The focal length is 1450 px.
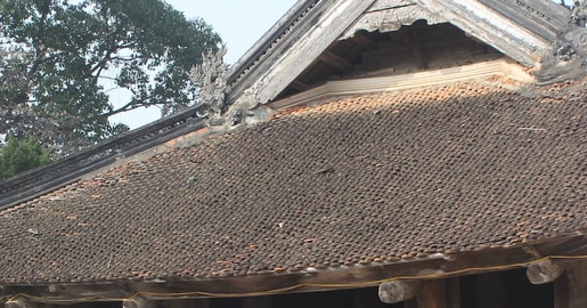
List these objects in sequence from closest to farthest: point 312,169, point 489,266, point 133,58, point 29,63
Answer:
point 489,266 → point 312,169 → point 29,63 → point 133,58

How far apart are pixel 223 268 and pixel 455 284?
2.78 m

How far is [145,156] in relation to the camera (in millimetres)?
21683

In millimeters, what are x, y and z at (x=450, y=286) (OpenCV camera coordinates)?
(1875, 1585, 17358)

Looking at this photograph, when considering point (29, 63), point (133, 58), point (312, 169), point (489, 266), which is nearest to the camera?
point (489, 266)

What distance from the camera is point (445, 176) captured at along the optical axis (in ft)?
58.2

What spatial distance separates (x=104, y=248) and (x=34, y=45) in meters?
26.3

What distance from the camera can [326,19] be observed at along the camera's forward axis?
2132cm

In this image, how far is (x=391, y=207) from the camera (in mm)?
17368

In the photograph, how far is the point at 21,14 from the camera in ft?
142

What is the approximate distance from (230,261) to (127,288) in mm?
1707

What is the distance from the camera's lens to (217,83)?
21775 millimetres

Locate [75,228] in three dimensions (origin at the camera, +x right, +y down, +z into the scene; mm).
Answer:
(-2947, 1009, 19557)

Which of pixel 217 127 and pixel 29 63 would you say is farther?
pixel 29 63

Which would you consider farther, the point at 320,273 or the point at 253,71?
the point at 253,71

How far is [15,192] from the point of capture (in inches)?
837

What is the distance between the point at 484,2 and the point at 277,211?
166 inches

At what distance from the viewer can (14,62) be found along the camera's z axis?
122ft

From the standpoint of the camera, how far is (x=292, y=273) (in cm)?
1652

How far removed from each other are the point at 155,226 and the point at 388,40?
16.2 feet

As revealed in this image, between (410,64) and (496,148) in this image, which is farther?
(410,64)

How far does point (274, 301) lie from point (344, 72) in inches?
142

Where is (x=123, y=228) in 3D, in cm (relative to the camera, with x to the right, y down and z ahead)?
(-225, 99, 1914)
